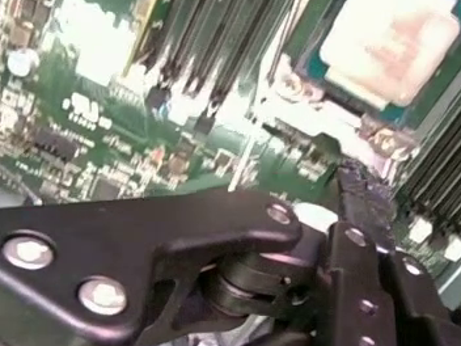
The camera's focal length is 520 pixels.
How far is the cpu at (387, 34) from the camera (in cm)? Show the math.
Actual size ~ 4.3 cm
Opposite edges: (343, 6), (437, 67)
Size in the image = sqrt((437 - 343)**2 + (67 - 6)**2) = 112 px
Distance from the camera = focal length * actual size / size in the image = 520 * 4.3 / 112 = 20.0 cm
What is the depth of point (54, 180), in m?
0.235
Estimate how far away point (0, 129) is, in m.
0.221
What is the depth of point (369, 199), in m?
0.153
